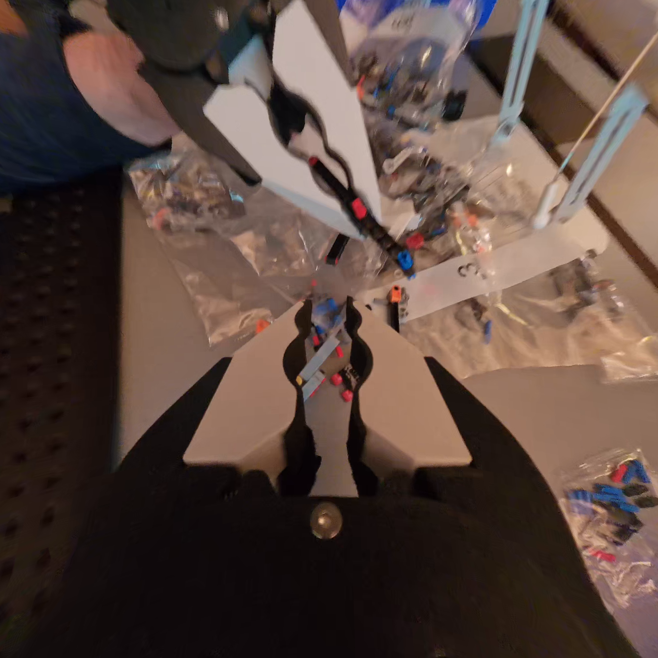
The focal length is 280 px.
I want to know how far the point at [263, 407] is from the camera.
8 centimetres
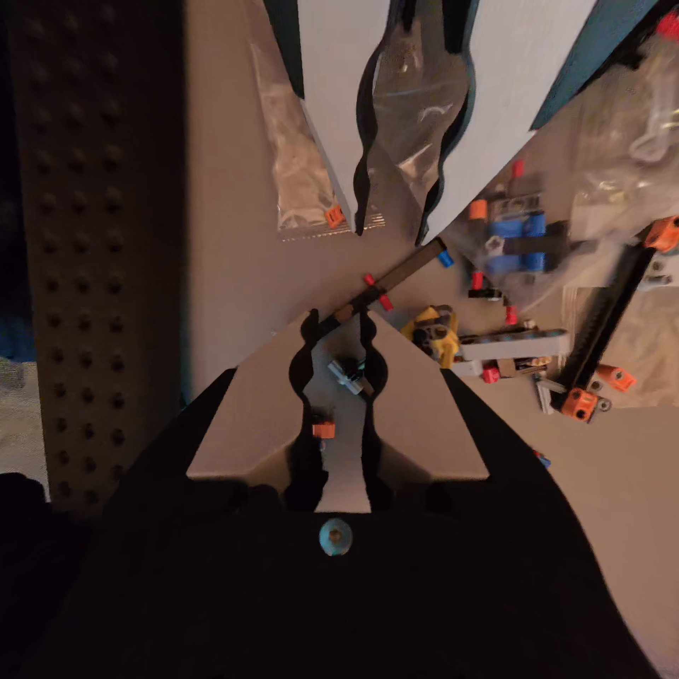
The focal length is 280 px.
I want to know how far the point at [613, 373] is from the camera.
14 centimetres
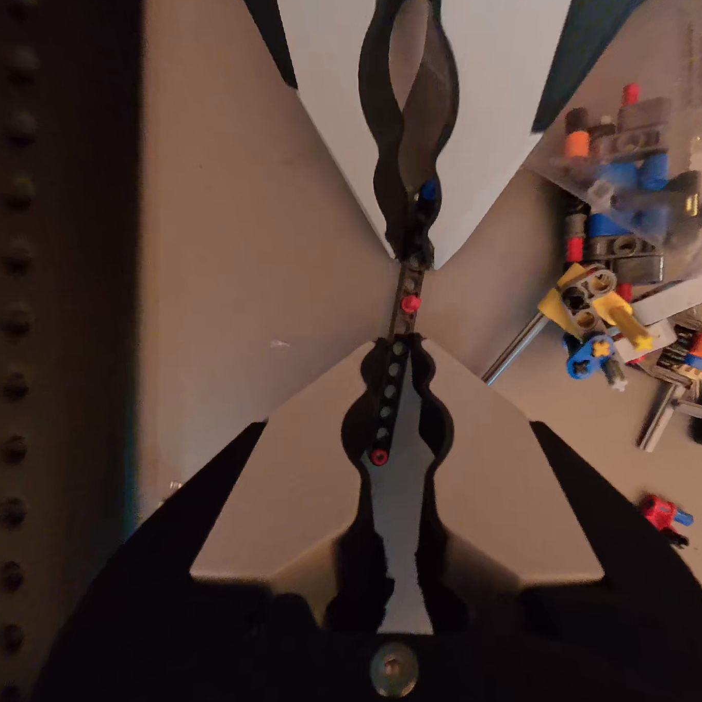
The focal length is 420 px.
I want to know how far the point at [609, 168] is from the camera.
14 centimetres
